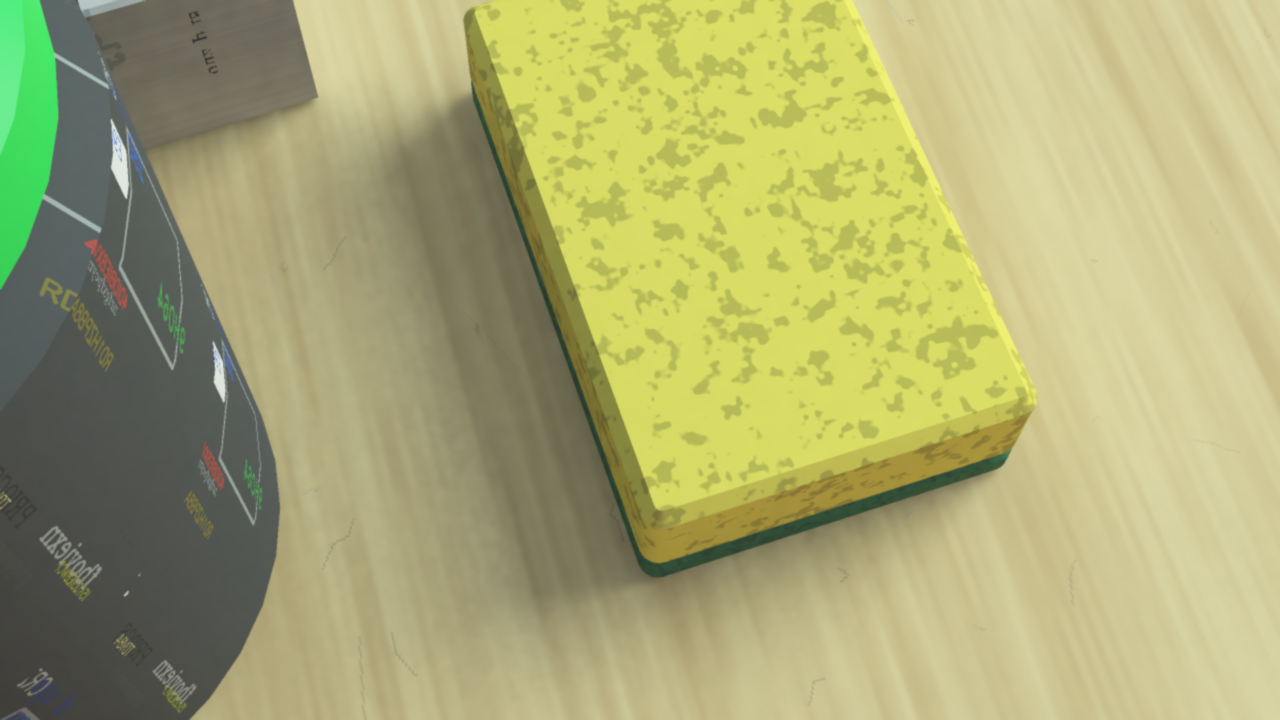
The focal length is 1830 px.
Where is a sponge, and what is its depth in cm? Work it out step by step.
Position in the image: (742, 264)
Endpoints: (546, 305), (930, 168)
Size in the image = √((930 − 546)² + (305 − 168)²) = 408 px
Actual size ≈ 6.3 cm
Depth = focal length × actual size ÷ size in the image = 1830 × 6.3 ÷ 408 = 28.3 cm
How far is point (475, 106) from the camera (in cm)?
31.0
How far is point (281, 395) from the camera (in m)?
0.289
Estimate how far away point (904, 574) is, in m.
0.278
